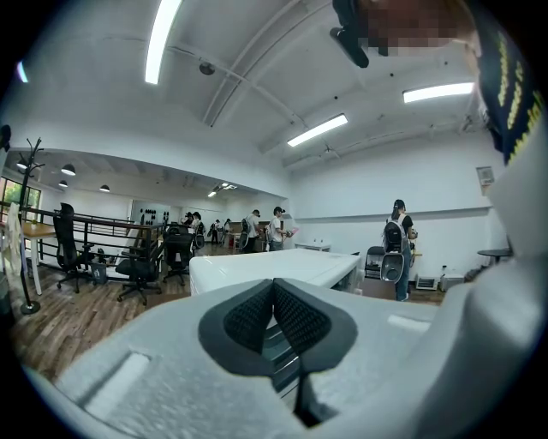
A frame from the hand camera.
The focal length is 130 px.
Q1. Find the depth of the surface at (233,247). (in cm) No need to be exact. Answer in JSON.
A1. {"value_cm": 570}

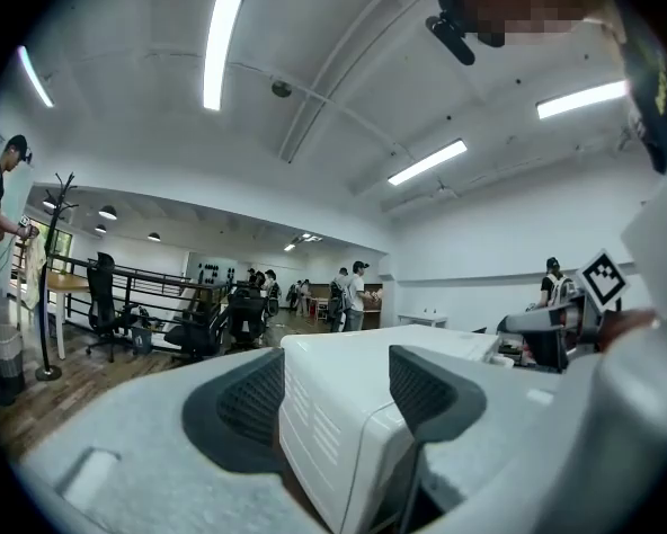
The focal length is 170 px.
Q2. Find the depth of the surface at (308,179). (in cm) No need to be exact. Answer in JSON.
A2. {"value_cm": 309}

